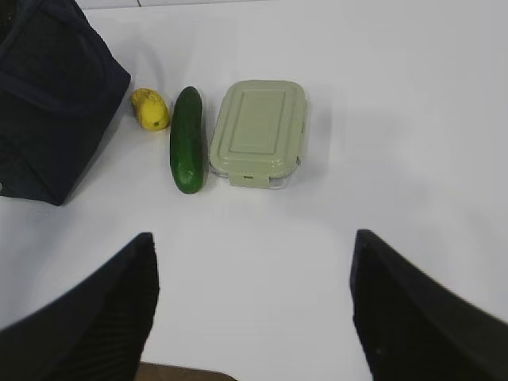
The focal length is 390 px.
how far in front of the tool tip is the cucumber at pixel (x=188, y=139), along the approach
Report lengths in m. 0.351 meters.
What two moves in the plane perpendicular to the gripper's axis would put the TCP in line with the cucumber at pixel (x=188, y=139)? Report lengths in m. 0.071 meters to the left, then 0.082 meters down.
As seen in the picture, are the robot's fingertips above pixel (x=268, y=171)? No.
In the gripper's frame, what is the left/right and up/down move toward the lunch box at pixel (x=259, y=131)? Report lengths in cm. 1.5 centimeters to the right, then 6.3 centimeters down.
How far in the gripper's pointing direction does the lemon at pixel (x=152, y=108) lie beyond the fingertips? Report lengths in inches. 16.0 inches.
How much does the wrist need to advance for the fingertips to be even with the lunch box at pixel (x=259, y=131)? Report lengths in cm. 32.0 centimeters.
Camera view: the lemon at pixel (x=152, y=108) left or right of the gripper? Left.
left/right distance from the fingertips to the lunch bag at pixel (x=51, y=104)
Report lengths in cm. 21.2 centimeters to the left.
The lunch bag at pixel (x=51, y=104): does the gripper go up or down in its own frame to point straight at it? Down.
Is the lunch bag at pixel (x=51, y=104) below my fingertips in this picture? No.
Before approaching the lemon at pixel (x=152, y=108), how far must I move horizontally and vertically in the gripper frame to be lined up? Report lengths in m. 0.123 meters to the left, then 0.058 meters down.
